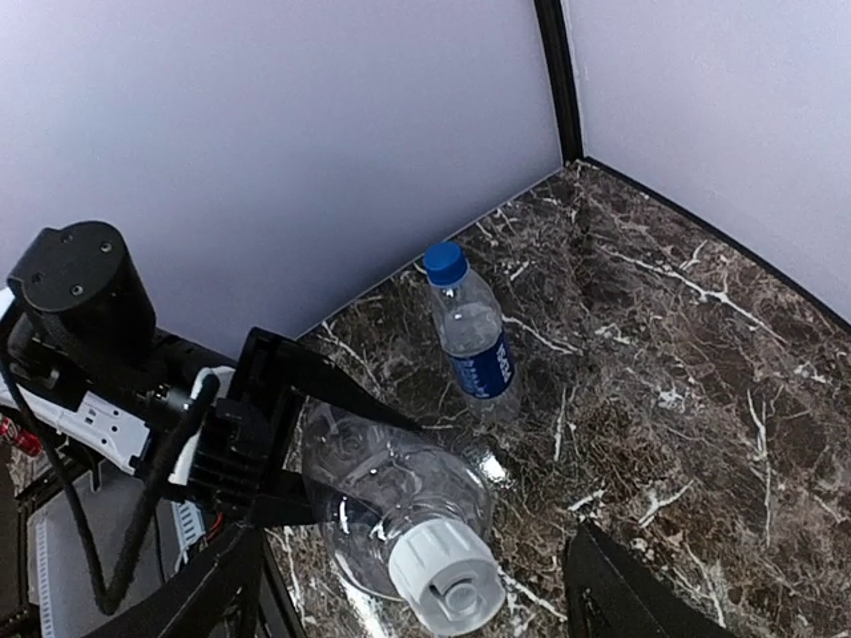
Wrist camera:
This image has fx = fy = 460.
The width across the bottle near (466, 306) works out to 0.053 m.
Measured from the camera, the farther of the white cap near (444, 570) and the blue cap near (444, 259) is the blue cap.
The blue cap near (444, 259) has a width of 0.028 m.
